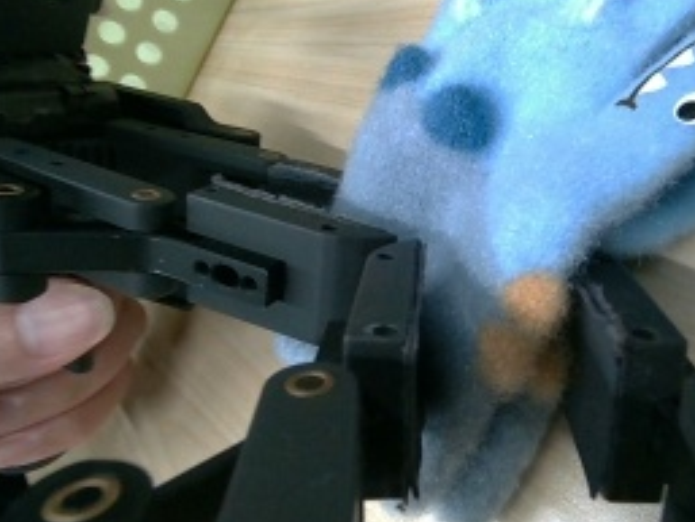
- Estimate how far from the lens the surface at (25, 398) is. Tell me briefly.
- The distance from the camera to the surface at (25, 398) is 16.7 cm.
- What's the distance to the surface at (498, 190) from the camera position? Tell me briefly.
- From the lens, the surface at (498, 190) is about 10.4 cm away.
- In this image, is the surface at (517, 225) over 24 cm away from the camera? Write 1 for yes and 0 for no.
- 0
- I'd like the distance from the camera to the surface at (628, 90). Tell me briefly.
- In this image, the depth of the surface at (628, 90) is roughly 8.8 cm.
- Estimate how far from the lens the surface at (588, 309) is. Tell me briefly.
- The surface at (588, 309) is at a depth of 7.6 cm.
